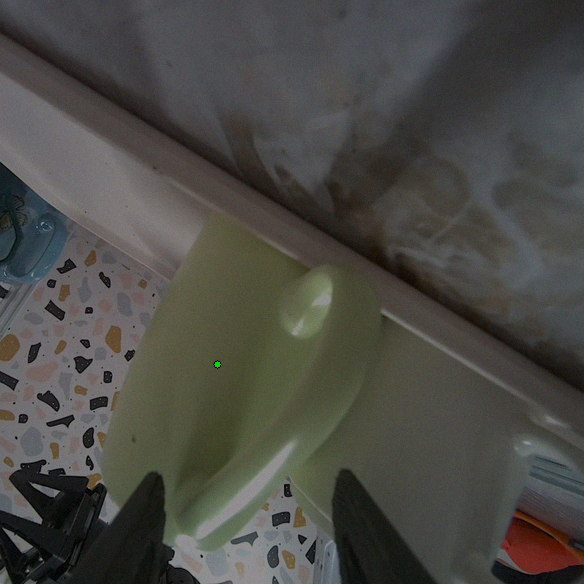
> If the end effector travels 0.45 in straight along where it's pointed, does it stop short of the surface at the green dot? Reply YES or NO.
YES
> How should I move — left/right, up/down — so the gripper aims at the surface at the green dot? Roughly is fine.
0 in to the left and 1 in up
